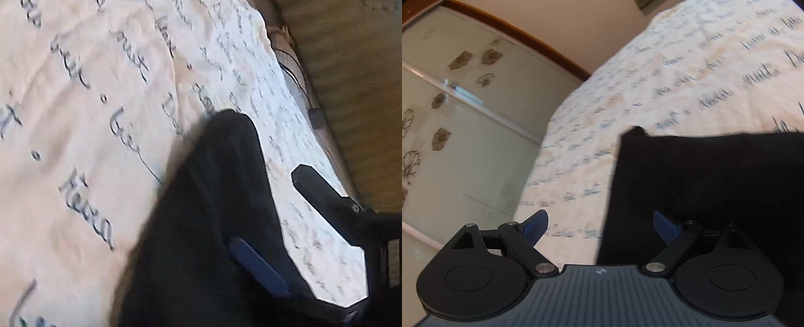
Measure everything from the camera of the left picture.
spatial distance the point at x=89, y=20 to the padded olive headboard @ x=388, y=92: 159.5 centimeters.
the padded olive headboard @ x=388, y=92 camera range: 156.4 centimeters.
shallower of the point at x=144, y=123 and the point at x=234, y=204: The point at x=144, y=123.
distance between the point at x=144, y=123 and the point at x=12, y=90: 10.0 centimeters.
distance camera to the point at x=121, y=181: 20.8 centimeters.
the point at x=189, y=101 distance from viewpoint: 31.5 centimeters.
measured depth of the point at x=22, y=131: 15.8 centimeters.
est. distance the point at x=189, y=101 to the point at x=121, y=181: 12.5 centimeters.
